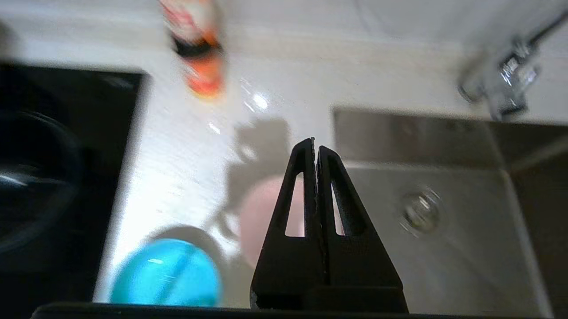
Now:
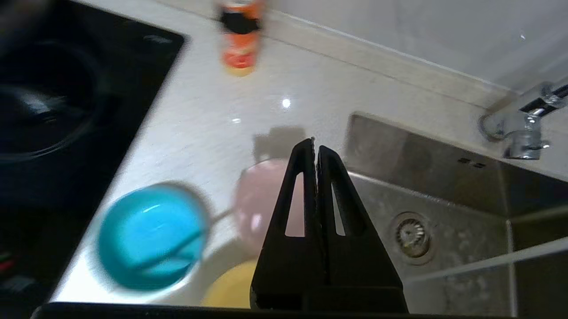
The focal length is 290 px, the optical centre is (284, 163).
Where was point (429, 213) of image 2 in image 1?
[431, 184]
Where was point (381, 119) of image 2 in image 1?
[363, 107]
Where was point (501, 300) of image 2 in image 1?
[517, 251]
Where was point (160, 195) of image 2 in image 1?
[161, 244]
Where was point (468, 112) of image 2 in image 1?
[445, 79]
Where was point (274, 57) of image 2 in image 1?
[241, 71]
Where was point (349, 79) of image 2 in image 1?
[322, 74]
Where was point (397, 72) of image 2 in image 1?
[367, 56]
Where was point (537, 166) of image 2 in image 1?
[523, 116]
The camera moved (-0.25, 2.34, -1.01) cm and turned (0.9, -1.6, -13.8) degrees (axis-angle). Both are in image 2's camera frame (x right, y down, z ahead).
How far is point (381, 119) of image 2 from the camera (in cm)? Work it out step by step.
Match in image 1: (363, 107)
Lens distortion: small
With the camera's turn undone = (363, 107) rotated by (-0.9, 1.6, 13.8) degrees = (382, 133)
Shift in y = 133 − 119 = 14 px
Pixels from centre = 133 − 163 = -30 px
Depth = (focal length × move down − pixels from centre × move ahead) / shift = (290 × 2.34 − (-30) × (-1.01)) / 14 = (678.6 − 30.3) / 14 = 648.3 / 14 = 46.3 cm
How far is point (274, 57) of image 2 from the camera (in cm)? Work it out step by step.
Match in image 1: (241, 71)
Lens distortion: small
With the camera's turn undone = (241, 71) rotated by (-0.9, 1.6, 13.8) degrees = (272, 70)
Shift in y = 70 − 57 = 13 px
Pixels from centre = 70 − 163 = -93 px
Depth = (focal length × move down − pixels from centre × move ahead) / shift = (290 × 2.34 − (-93) × (-1.01)) / 13 = (678.6 − 93.93) / 13 = 584.67 / 13 = 45.0 cm
